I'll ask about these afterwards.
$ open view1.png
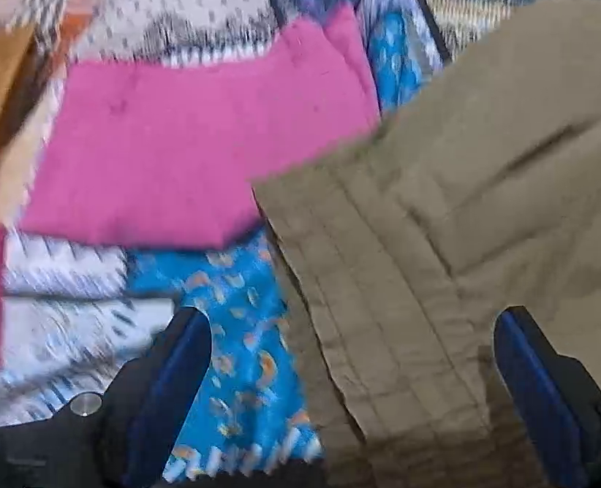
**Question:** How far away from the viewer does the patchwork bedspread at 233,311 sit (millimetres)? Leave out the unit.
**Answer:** 225

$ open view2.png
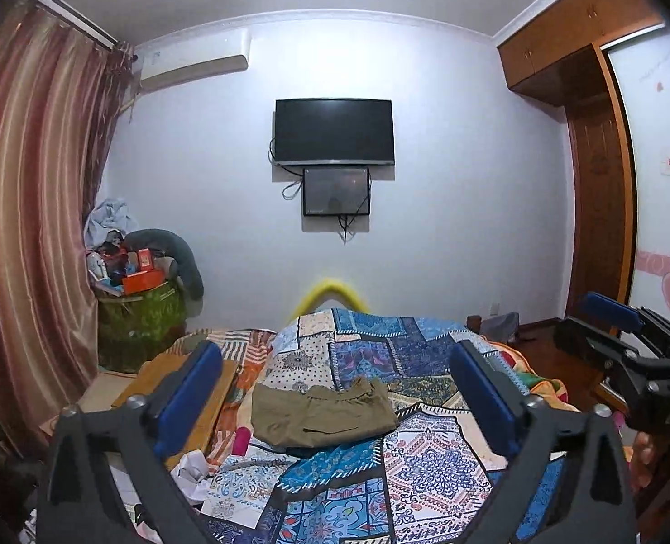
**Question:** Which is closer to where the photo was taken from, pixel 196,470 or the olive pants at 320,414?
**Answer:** pixel 196,470

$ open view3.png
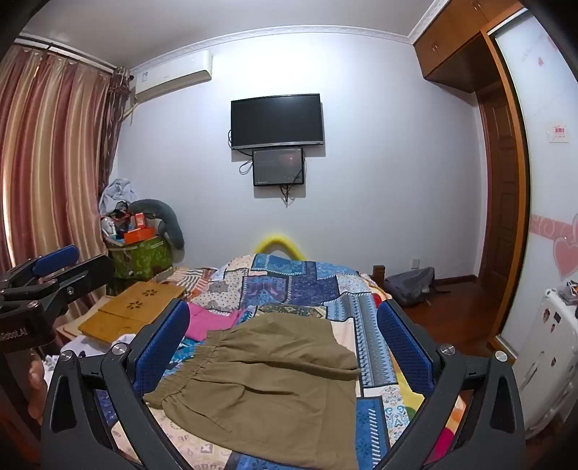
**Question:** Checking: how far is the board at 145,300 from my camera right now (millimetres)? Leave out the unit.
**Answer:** 860

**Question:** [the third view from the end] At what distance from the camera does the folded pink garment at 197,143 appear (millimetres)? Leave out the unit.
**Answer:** 290

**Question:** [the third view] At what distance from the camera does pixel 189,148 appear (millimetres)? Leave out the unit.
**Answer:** 1743

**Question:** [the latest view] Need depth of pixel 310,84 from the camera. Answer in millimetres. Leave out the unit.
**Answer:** 1532

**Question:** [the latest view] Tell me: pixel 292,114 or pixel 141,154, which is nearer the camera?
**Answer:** pixel 292,114

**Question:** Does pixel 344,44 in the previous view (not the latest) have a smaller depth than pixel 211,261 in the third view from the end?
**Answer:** no

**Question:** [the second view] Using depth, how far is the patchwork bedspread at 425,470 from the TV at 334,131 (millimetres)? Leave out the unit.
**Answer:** 1656

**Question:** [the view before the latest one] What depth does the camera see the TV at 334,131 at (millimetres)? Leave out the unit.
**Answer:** 1516

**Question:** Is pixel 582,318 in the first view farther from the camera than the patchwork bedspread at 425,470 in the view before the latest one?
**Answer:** no

